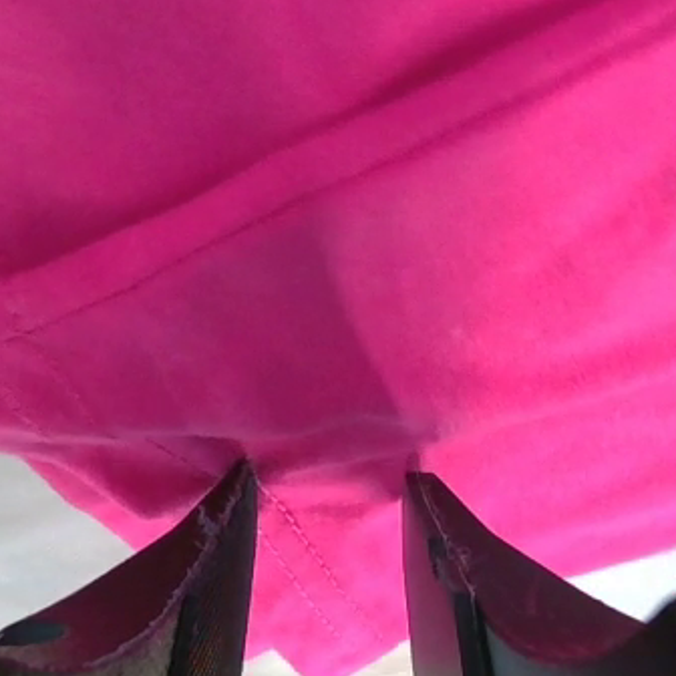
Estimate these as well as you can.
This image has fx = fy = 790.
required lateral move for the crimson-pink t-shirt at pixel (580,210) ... right
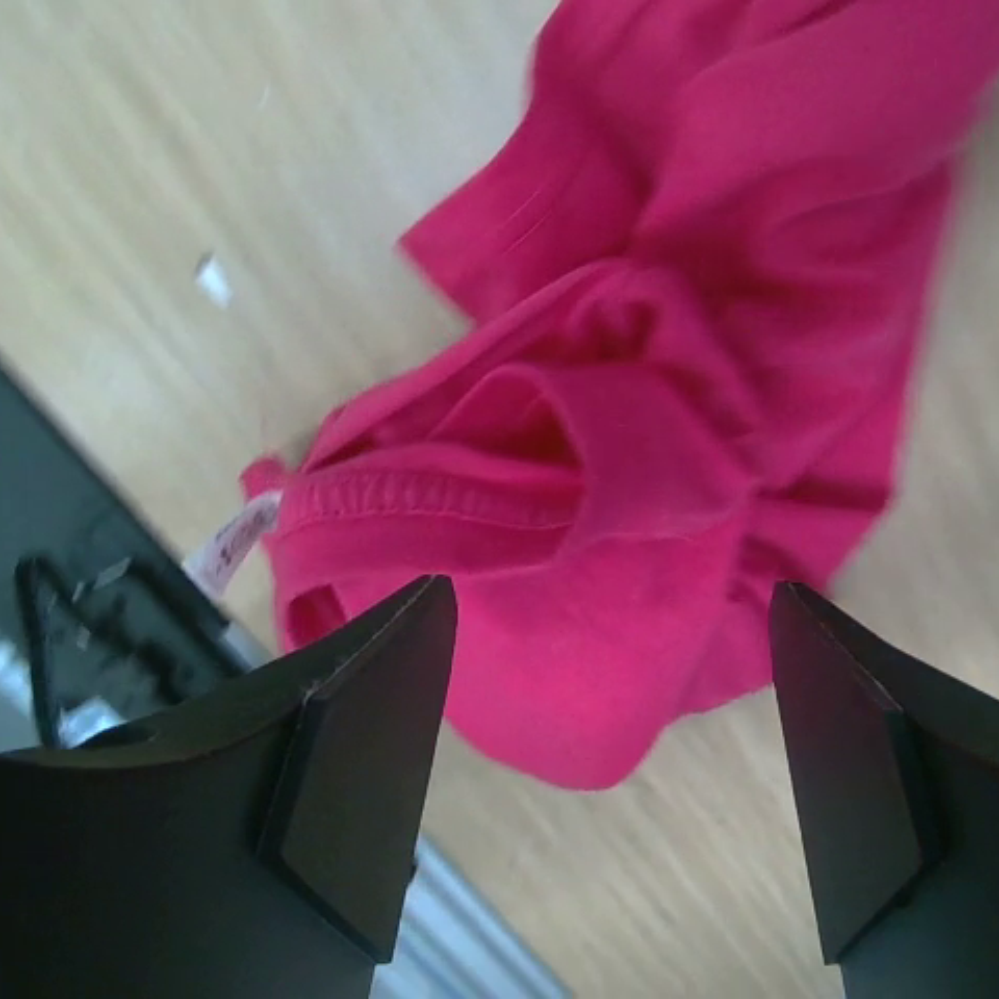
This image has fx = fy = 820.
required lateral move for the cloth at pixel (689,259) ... right
